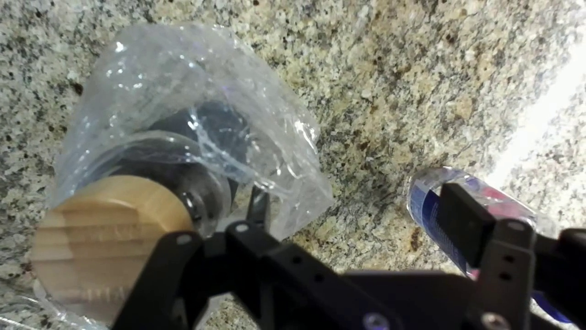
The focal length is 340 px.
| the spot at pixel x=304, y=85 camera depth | 32.3 centimeters |
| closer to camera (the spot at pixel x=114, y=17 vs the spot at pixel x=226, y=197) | the spot at pixel x=226, y=197 |
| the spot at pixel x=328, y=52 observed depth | 31.7 centimeters |
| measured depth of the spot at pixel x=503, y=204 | 25.3 centimeters |
